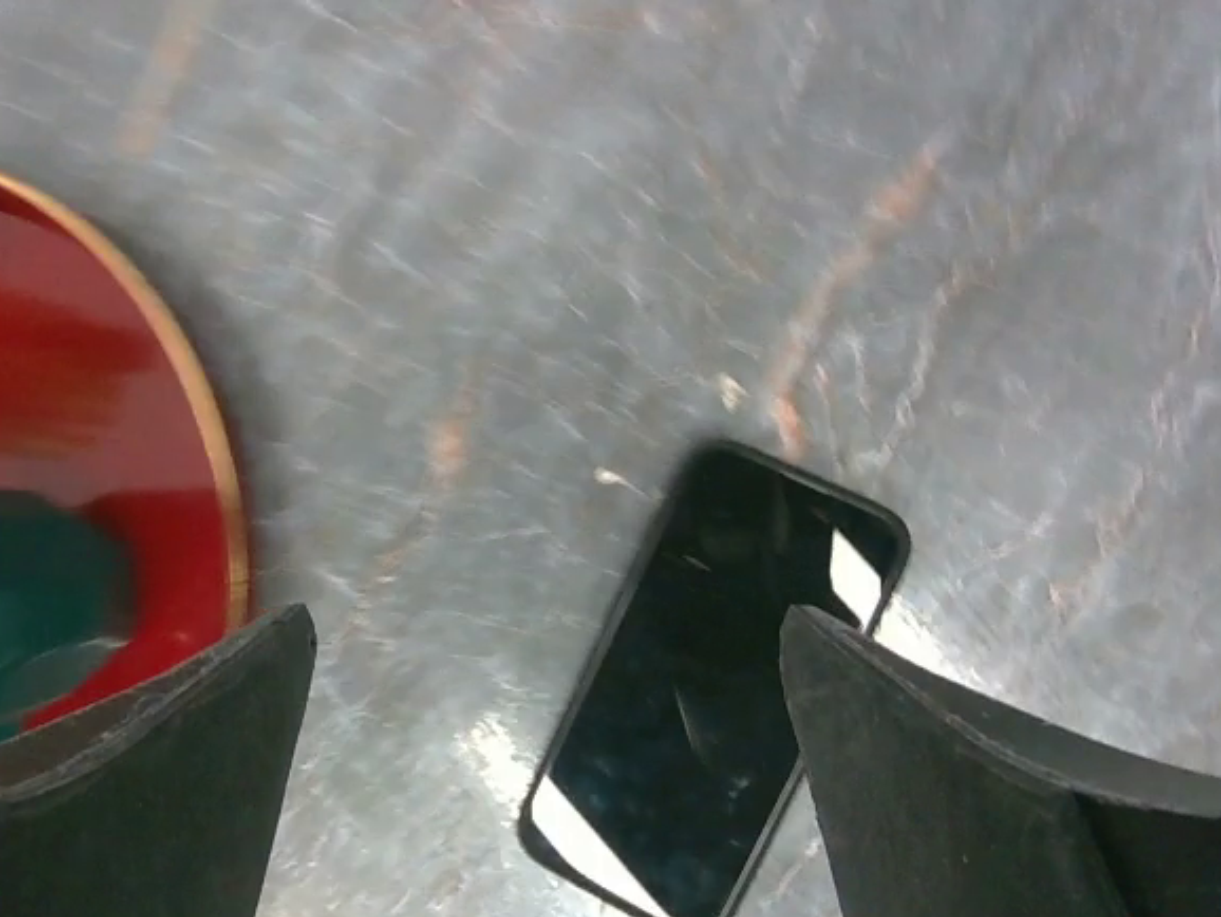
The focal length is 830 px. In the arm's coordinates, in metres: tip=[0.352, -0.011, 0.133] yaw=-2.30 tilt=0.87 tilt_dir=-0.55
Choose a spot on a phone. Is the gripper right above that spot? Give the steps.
Phone: at (670, 770)
Going straight down, the gripper lands at: (626, 565)
Offset right in the picture ~ 0.015 m
Offset up in the picture ~ -0.065 m
Picture right, in the arm's axes = (cos(yaw), sin(yaw)) = (cos(-2.30), sin(-2.30)) = (-0.666, -0.746)
Picture up, in the arm's axes = (-sin(yaw), cos(yaw)) = (0.746, -0.666)
Move = offset right * picture right + offset up * picture up = 0.015 * (-0.666, -0.746) + (-0.065) * (0.746, -0.666) = (-0.058, 0.032) m
New position = tip + move = (0.352, -0.011) + (-0.058, 0.032) = (0.294, 0.021) m
Length of the move = sqrt((-0.058)**2 + 0.032**2) = 0.066 m
Lined up (within 0.02 m)? 0.066 >= 0.02, so no
